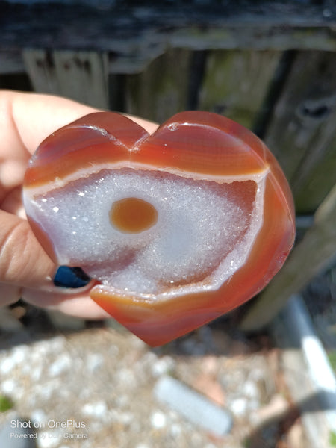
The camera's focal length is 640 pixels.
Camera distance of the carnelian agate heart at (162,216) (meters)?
approximately 0.172m

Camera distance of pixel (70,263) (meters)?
approximately 0.185m

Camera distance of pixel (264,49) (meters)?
approximately 0.209m

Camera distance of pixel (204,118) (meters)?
approximately 0.159m

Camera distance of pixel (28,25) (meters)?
approximately 0.204m

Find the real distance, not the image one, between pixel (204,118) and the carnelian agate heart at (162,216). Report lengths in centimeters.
approximately 3.0cm

